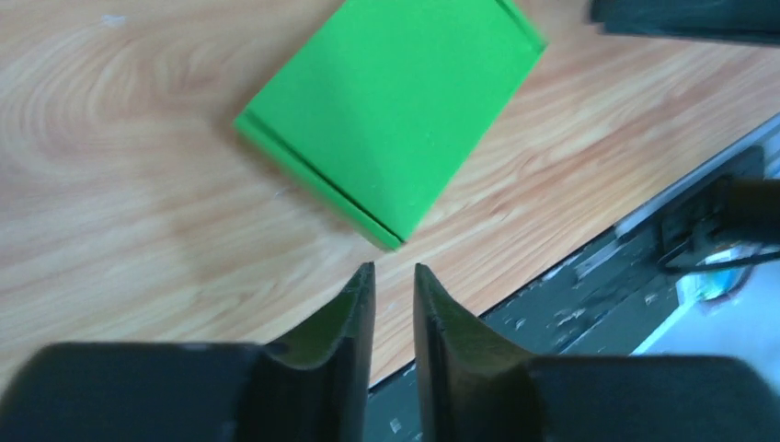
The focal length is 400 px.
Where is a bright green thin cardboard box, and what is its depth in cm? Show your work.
Location: (372, 114)
Opposite edges: (325, 25), (474, 146)
Size in the image = sqrt((474 - 325)^2 + (146 - 25)^2) = 192 px
Actual size: about 8.1 cm
Distance from the camera = focal length * actual size / size in the image = 400 * 8.1 / 192 = 16.9 cm
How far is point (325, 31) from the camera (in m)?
0.159
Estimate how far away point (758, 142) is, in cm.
42.2
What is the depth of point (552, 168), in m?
0.270
